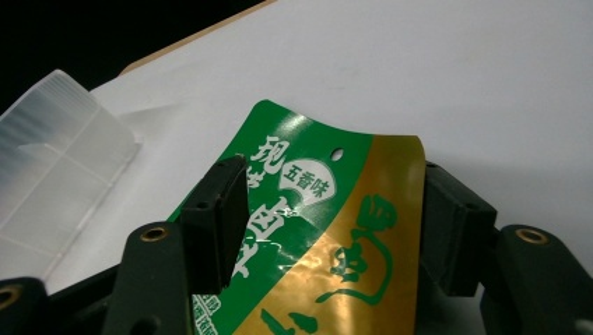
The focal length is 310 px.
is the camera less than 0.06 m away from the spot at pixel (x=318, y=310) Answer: No
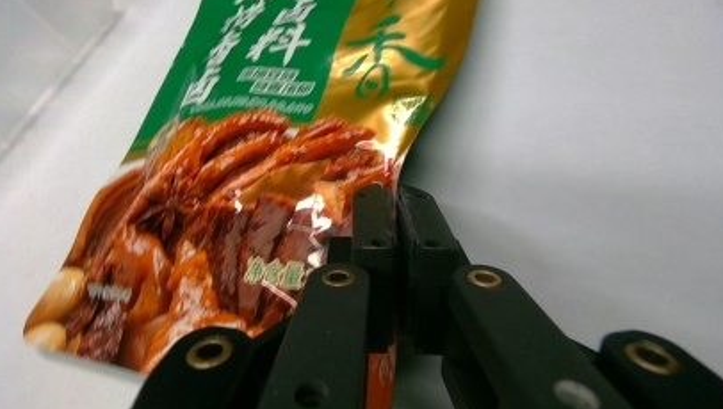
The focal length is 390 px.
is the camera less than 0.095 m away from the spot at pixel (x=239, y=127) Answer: No
